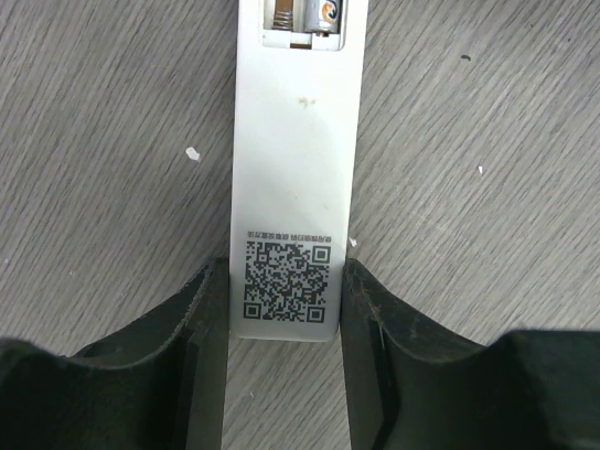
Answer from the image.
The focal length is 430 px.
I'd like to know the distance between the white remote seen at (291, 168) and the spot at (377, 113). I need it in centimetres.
Approximately 3.8 centimetres.
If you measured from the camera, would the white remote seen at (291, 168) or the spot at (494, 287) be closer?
The white remote seen at (291, 168).
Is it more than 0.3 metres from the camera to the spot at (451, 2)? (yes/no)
No.
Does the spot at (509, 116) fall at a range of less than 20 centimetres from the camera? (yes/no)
Yes.
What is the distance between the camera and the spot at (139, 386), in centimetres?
Approximately 5.2 centimetres.
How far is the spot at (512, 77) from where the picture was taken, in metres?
Approximately 0.139 metres.
